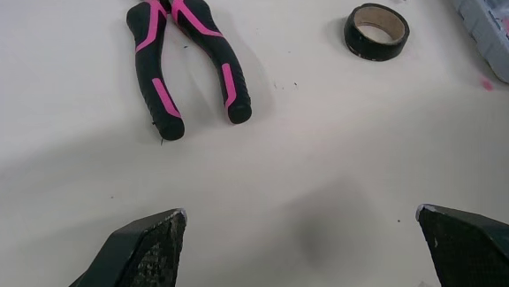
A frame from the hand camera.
Q: The dark tape roll at pixel (379, 16) — how wide is it in reality? Answer in centimetres.
A: 3.6 centimeters.
Q: I want to know how far the dark tape roll at pixel (379, 16) is from the camera. Answer in centimetres.
A: 21.4 centimeters.
